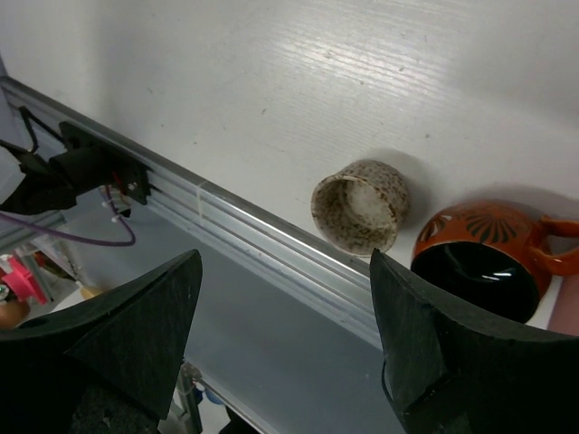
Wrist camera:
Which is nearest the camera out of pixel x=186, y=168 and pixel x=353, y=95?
Pixel x=353, y=95 is closer.
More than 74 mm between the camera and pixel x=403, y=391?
Yes
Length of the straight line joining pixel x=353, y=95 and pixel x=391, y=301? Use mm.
They're about 190 mm apart.
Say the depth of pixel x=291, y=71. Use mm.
283 mm, roughly.
